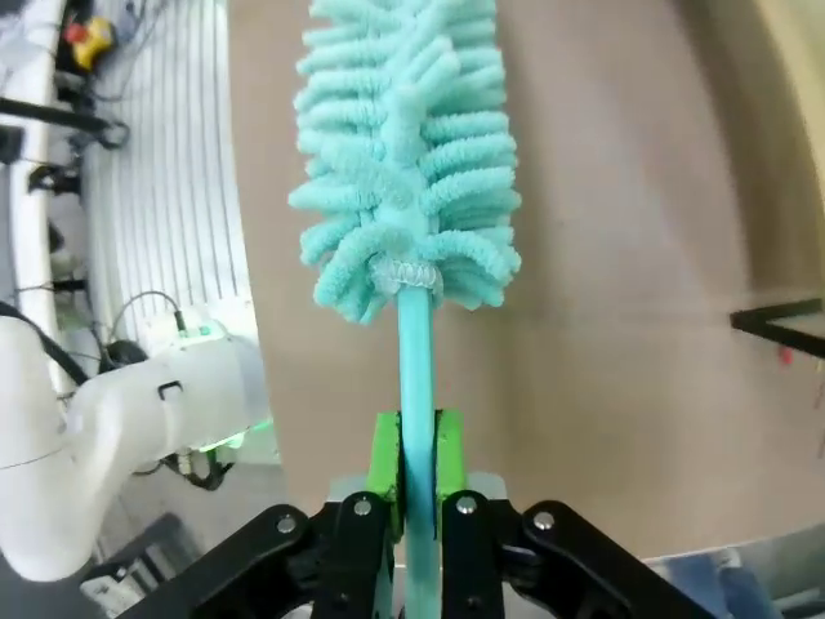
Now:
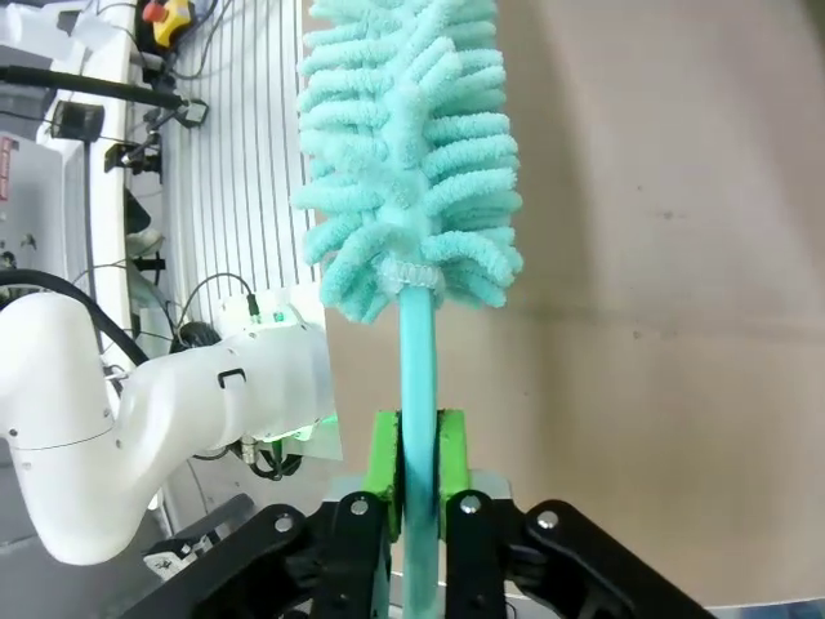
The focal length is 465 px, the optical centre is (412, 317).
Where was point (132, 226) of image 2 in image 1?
[54, 248]
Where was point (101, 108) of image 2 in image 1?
[22, 130]
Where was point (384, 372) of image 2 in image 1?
[314, 374]
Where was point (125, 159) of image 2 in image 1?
[48, 181]
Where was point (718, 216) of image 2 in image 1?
[601, 223]
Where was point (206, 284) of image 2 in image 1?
[133, 303]
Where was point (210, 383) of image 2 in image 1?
[152, 396]
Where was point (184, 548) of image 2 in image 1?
[120, 571]
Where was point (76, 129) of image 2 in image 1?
[1, 152]
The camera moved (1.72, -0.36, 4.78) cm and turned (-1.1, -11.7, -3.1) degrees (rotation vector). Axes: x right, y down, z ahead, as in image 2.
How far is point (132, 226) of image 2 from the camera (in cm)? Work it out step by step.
Match in image 1: (54, 248)
Lens distortion: too large to triangulate
Depth by eye: about 79.6 cm
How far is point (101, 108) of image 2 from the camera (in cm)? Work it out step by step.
Match in image 1: (22, 130)
Lens distortion: too large to triangulate
Depth by eye: about 70.6 cm
